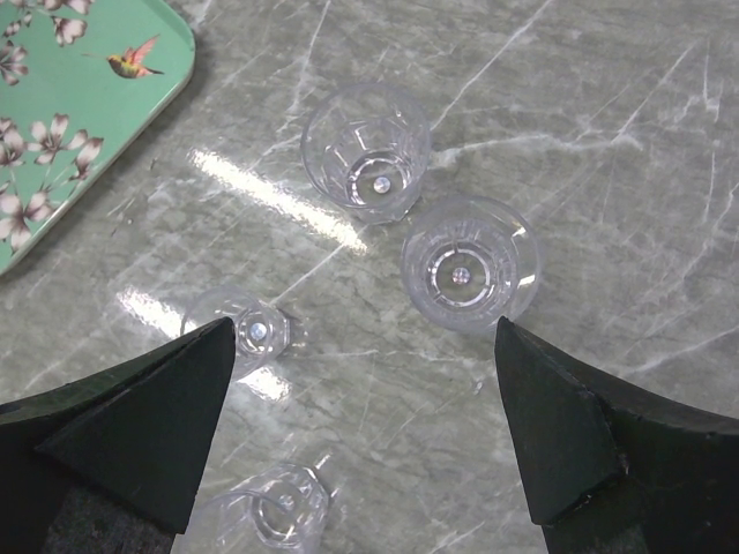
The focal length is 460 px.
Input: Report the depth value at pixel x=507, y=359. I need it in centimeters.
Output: 13.3 centimeters.
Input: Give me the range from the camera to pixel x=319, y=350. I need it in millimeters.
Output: 367 millimeters.
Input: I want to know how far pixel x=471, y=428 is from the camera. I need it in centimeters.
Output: 34.7 centimeters.
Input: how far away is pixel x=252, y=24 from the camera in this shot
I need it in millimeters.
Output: 406 millimeters.
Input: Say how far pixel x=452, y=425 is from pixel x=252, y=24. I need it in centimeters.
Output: 38.6 centimeters.
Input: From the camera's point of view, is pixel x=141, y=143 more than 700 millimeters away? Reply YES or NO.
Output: NO.
